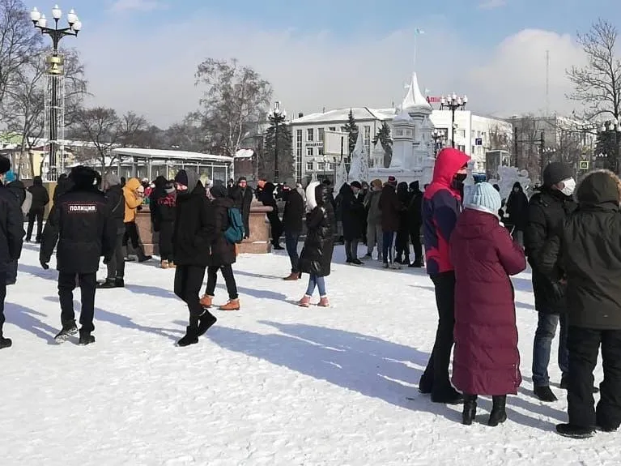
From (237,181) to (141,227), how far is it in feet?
7.32

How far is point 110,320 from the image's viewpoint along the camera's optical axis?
837 cm

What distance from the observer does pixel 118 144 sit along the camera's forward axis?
58.1 meters

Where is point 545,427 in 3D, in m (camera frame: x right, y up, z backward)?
(1.47, -1.22, -4.71)

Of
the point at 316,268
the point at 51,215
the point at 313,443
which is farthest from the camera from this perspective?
the point at 316,268

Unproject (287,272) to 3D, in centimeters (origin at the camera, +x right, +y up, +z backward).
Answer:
(-41, -69, -1325)

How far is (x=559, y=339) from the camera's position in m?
5.80

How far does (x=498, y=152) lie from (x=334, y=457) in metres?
42.9

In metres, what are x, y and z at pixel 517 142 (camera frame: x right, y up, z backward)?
(17.96, 7.85, -65.11)

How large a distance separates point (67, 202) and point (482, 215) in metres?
3.93

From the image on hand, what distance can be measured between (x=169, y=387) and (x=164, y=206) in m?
7.12

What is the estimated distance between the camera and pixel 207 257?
726 centimetres

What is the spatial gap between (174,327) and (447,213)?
3.96 m

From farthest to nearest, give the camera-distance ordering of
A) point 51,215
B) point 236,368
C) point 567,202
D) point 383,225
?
1. point 383,225
2. point 51,215
3. point 236,368
4. point 567,202

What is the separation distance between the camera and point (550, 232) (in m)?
4.92

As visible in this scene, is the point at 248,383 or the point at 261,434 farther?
the point at 248,383

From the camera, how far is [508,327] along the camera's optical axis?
4587 millimetres

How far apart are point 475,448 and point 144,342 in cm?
385

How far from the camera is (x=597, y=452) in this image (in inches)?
167

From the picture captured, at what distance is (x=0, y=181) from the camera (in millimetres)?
6786

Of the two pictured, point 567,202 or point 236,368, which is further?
point 236,368

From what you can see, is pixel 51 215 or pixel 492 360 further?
pixel 51 215

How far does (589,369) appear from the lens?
14.8 ft
